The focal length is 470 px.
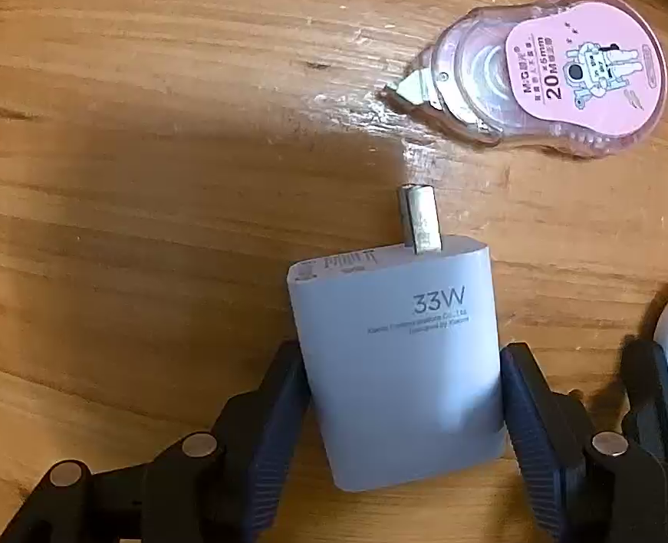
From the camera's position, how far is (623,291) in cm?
12.3

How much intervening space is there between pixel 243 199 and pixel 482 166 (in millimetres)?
61

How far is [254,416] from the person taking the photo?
0.287ft

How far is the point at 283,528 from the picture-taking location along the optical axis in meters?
0.134

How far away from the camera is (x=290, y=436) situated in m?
0.095

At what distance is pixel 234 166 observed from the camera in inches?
4.44

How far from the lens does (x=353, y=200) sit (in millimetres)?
116

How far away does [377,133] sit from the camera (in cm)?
11.3

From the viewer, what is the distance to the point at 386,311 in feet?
0.303

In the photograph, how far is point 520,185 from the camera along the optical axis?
0.381 ft

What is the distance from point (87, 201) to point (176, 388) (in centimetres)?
5.5

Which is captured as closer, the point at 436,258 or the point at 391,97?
the point at 436,258

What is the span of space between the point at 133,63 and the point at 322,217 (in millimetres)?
65

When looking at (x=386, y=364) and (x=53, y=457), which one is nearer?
(x=386, y=364)

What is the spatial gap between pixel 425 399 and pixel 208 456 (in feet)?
0.152

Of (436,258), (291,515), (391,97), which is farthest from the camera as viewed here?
(291,515)

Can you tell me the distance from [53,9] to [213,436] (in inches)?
4.71

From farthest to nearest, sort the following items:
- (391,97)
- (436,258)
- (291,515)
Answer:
(291,515) > (391,97) > (436,258)

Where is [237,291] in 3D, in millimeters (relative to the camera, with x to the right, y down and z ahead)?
(-25, 5, 119)

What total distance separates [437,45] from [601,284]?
0.272 feet

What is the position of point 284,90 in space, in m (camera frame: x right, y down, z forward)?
(-0.013, -0.044, 0.110)

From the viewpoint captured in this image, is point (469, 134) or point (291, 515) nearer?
point (469, 134)

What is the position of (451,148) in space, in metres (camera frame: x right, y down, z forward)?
(0.029, -0.031, 0.114)
